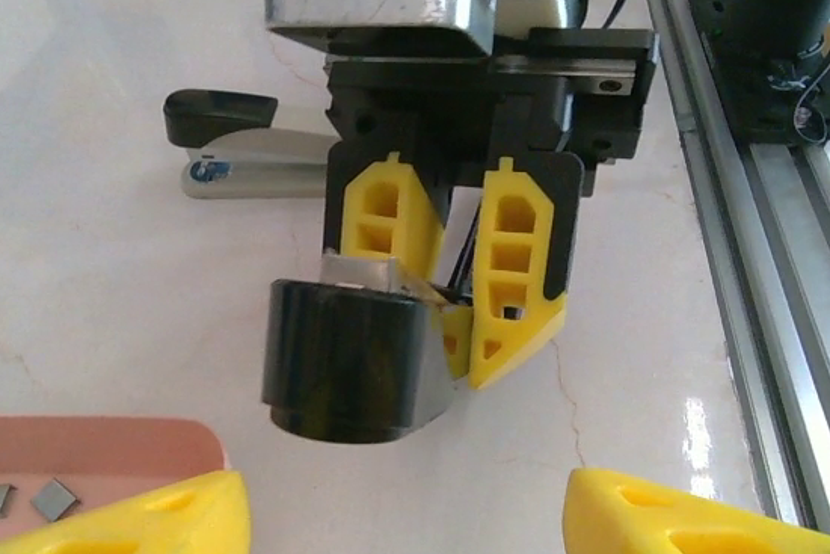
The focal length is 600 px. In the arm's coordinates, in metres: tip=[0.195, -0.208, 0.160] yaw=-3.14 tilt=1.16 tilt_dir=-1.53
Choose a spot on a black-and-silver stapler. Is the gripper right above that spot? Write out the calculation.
Black-and-silver stapler: at (239, 160)
Where the gripper would land: below the picture
Error right in the picture ≈ -0.112 m
Error up in the picture ≈ 0.258 m
Picture right, in the arm's axes = (cos(yaw), sin(yaw)) = (cos(-3.14), sin(-3.14)) = (-1.000, -0.002)
Picture up, in the arm's axes = (-sin(yaw), cos(yaw)) = (0.002, -1.000)
Move = error right · picture right + error up · picture up = -0.112 · (-1.000, -0.002) + 0.258 · (0.002, -1.000) = (0.113, -0.258) m
Target = tip + move = (0.195, -0.208) + (0.113, -0.258) = (0.308, -0.466) m
Distance to move = √(0.113² + (-0.258)²) = 0.282 m
Lined up (within 0.02 m)? 0.282 ≥ 0.02, so no
